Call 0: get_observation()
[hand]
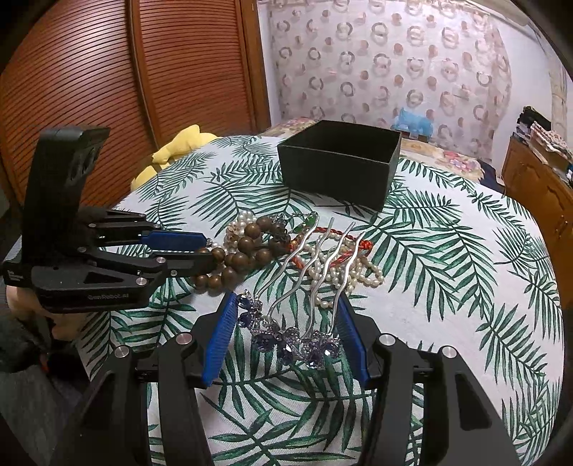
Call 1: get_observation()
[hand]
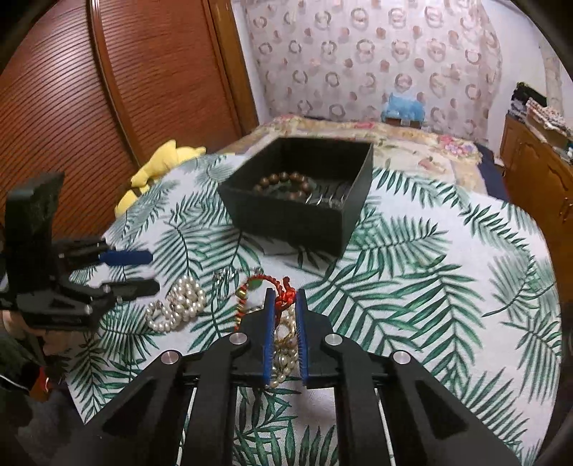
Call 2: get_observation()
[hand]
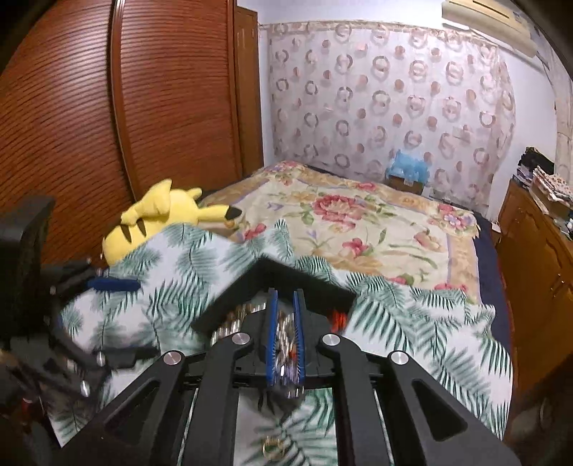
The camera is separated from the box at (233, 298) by 0.24 m.
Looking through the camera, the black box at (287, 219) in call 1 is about 0.19 m away.
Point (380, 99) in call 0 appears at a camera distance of 1.56 m.
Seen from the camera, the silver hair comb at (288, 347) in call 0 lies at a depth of 0.10 m.
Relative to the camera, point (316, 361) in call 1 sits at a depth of 0.07 m.
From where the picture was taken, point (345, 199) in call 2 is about 1.13 m away.
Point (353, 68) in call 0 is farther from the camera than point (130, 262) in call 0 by 1.35 m.
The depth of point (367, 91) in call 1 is 1.51 m.
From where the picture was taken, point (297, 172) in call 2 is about 1.36 m away.
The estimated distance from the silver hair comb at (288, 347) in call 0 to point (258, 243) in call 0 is 0.09 m.
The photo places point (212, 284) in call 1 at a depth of 0.20 m.
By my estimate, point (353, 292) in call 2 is 0.22 m from the camera.
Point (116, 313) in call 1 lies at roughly 0.19 m from the camera.
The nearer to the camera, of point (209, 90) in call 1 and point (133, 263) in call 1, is point (133, 263) in call 1.
